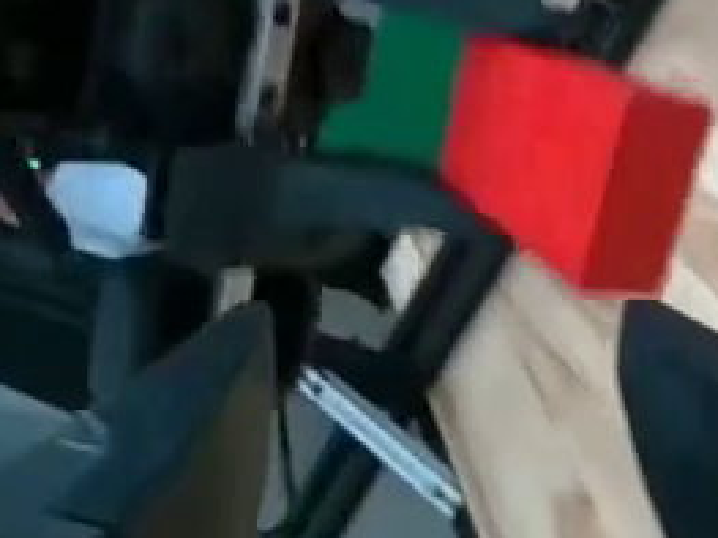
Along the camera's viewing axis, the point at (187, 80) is 20.2 centimetres out.
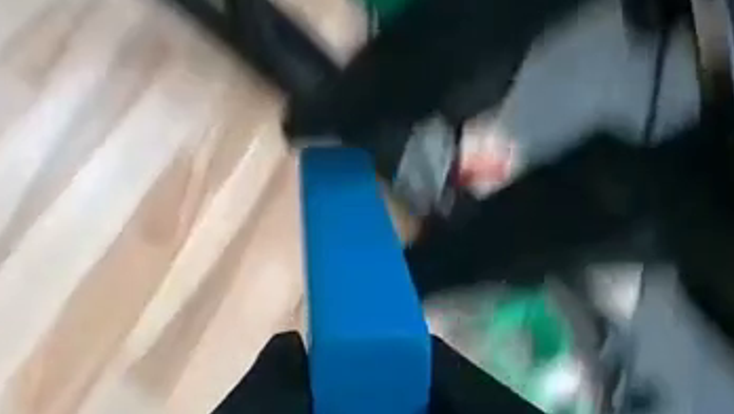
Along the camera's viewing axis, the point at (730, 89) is 13.8 centimetres out.
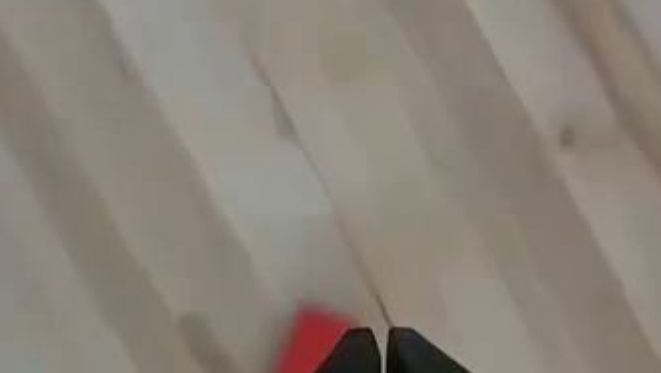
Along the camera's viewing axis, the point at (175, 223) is 29.0 centimetres out.
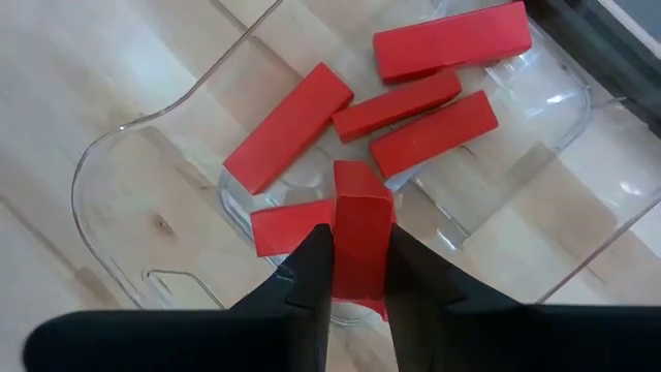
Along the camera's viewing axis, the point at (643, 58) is 19.4 centimetres out.
